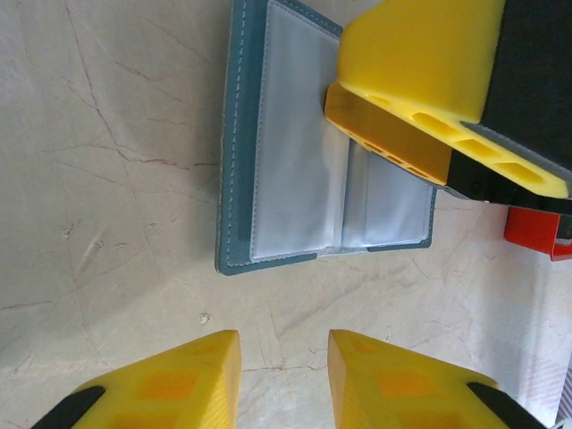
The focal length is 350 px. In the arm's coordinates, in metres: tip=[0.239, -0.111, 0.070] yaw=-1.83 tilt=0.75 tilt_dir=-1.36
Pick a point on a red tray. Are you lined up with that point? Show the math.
Red tray: pixel (536, 234)
Spot straight below the gripper: (191, 292)
Error right in the picture ≈ 0.302 m
Error up in the picture ≈ -0.012 m (measured parallel to the ground, though from here the point appears above the landing spot)
Picture right, in the arm's axes = (cos(yaw), sin(yaw)) = (cos(-1.83), sin(-1.83)) = (-0.256, -0.967)
Picture up, in the arm's axes = (-sin(yaw), cos(yaw)) = (0.967, -0.256)
Move = error right * picture right + error up * picture up = 0.302 * (-0.256, -0.967) + (-0.012) * (0.967, -0.256) = (-0.089, -0.289) m
New position = tip + move = (0.239, -0.111) + (-0.089, -0.289) = (0.150, -0.400) m
Distance to move = sqrt((-0.089)^2 + (-0.289)^2) = 0.302 m
Lined up (within 0.02 m)? 0.302 >= 0.02, so no
